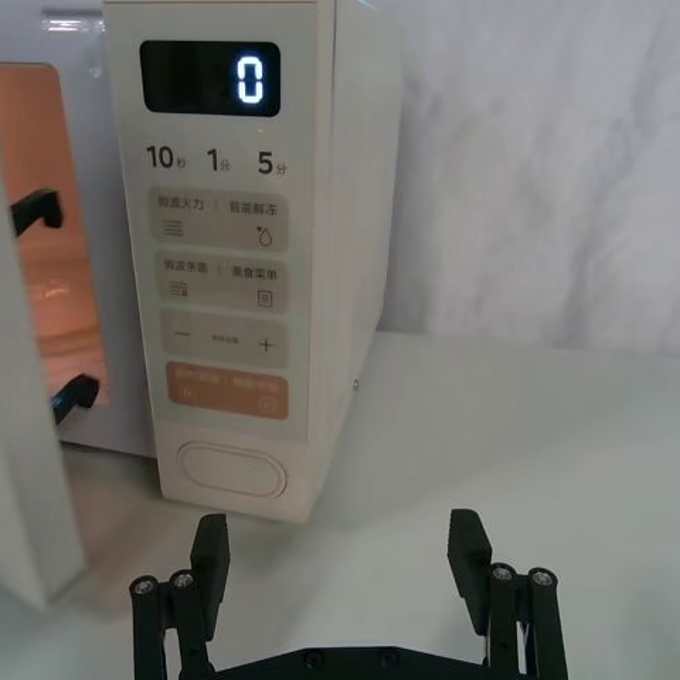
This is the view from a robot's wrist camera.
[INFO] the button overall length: 6cm
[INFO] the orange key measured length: 6cm
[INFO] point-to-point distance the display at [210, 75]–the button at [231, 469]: 18cm
